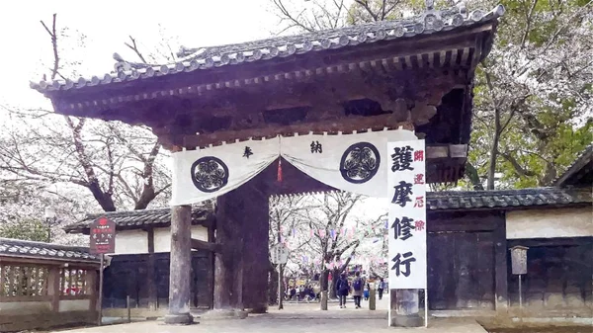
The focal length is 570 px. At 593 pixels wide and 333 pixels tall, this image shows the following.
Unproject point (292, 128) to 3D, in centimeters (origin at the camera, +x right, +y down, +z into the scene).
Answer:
(-7, -62, 941)

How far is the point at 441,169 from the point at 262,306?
516cm

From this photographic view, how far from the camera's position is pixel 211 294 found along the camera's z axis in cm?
1261

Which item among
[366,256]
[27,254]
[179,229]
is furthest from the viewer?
[366,256]

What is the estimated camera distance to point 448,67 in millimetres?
8117

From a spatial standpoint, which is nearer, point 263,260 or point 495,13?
point 495,13

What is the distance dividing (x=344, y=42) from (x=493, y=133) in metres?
14.0

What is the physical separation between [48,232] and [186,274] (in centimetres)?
959

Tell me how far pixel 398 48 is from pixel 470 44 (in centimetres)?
95

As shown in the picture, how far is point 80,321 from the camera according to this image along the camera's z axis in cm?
1386

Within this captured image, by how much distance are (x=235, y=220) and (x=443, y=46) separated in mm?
5862

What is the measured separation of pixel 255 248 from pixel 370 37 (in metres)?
6.50

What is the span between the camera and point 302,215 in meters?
27.6

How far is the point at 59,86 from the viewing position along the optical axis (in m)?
9.21

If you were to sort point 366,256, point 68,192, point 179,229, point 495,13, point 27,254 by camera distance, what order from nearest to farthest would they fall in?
1. point 495,13
2. point 179,229
3. point 27,254
4. point 68,192
5. point 366,256

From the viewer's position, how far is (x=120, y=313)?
13805mm

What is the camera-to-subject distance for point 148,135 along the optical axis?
2070cm

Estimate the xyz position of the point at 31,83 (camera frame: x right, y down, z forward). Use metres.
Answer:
(-4.20, -1.31, 8.99)

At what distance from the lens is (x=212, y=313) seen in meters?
10.9

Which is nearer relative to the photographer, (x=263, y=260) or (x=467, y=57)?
(x=467, y=57)

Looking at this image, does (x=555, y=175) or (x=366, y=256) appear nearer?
(x=555, y=175)

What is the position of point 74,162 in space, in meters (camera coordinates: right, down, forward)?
(-7.67, -0.14, 19.66)

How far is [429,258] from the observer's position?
37.4 ft
